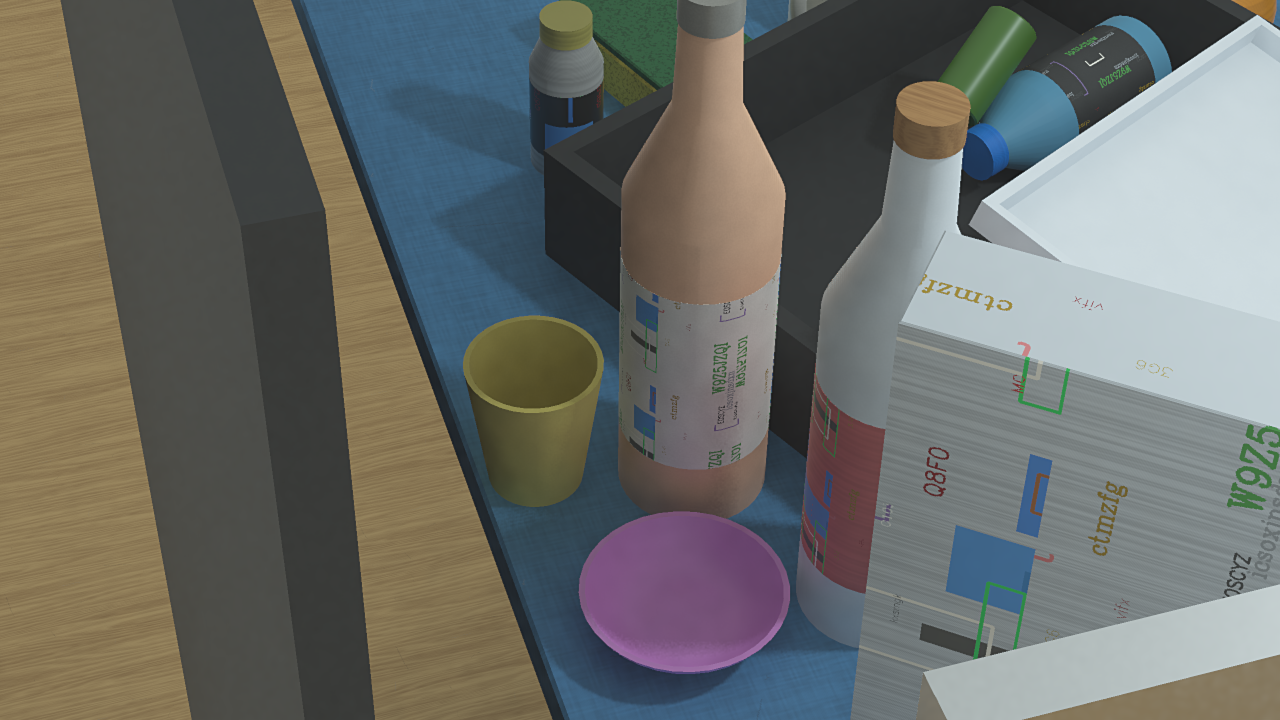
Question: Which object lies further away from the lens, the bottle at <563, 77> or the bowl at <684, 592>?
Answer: the bottle

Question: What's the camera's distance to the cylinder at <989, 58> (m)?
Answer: Roughly 1.377 m.

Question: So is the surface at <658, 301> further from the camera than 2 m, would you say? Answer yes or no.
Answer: No

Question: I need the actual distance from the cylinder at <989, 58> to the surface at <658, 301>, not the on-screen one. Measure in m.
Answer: About 0.350 m apart.

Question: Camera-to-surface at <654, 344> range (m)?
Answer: That's 1.142 m.

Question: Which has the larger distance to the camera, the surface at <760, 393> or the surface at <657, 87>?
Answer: The surface at <657, 87> is further.

